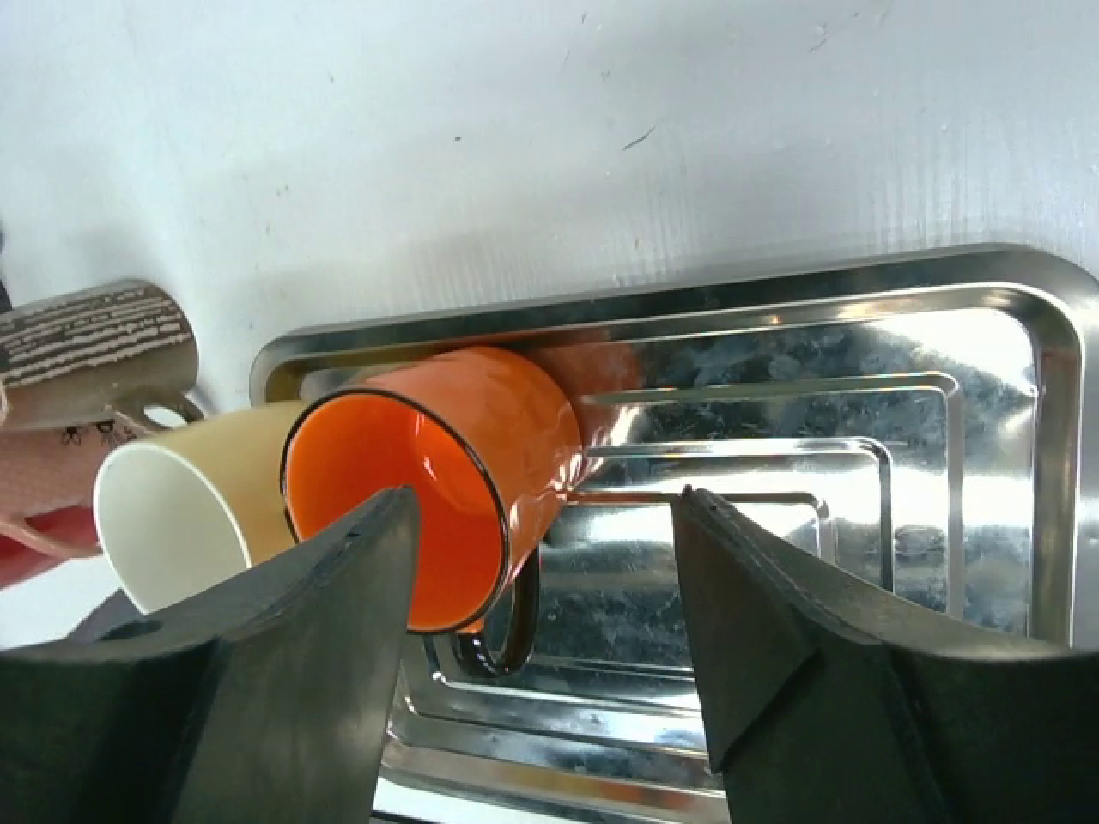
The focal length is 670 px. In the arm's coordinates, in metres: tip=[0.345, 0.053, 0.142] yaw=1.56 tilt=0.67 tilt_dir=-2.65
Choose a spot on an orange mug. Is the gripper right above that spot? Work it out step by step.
Orange mug: at (471, 428)
Where the gripper would land: (662, 375)
Offset right in the picture ≈ -0.042 m
Offset up in the picture ≈ -0.002 m
Picture right, in the arm's axes = (cos(yaw), sin(yaw)) = (cos(1.56), sin(1.56)) = (0.011, 1.000)
Picture up, in the arm's axes = (-sin(yaw), cos(yaw)) = (-1.000, 0.011)
Move = offset right * picture right + offset up * picture up = -0.042 * (0.011, 1.000) + (-0.002) * (-1.000, 0.011) = (0.002, -0.042) m
New position = tip + move = (0.345, 0.053) + (0.002, -0.042) = (0.347, 0.011) m
Length of the move = sqrt(0.002^2 + (-0.042)^2) = 0.042 m
Lined up (within 0.02 m)? 0.042 >= 0.02, so no
